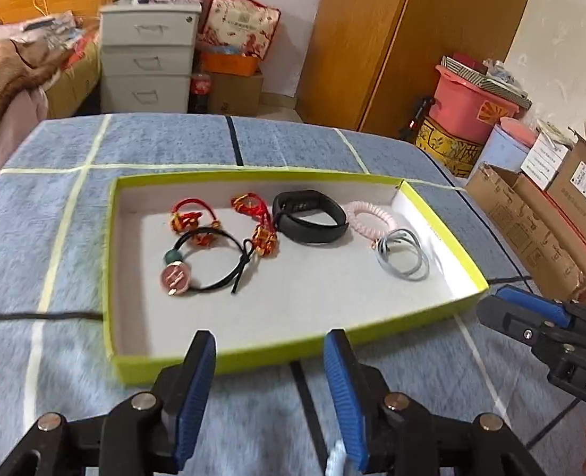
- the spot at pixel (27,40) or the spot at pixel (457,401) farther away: the spot at pixel (27,40)
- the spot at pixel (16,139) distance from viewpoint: 46.3 cm
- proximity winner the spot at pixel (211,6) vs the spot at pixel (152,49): the spot at pixel (152,49)
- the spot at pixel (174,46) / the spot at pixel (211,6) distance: 38.6 cm
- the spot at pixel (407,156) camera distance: 46.0 cm
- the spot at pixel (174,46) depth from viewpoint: 105.1 cm
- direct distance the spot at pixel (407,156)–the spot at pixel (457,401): 36.3 cm
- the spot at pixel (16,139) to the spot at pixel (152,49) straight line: 77.4 cm
